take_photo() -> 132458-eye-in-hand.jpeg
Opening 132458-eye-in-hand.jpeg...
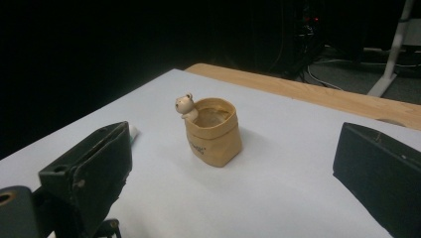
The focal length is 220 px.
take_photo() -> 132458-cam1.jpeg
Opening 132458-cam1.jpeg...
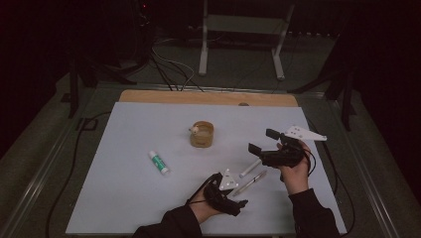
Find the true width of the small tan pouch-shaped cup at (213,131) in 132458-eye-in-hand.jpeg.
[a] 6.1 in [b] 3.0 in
[b]

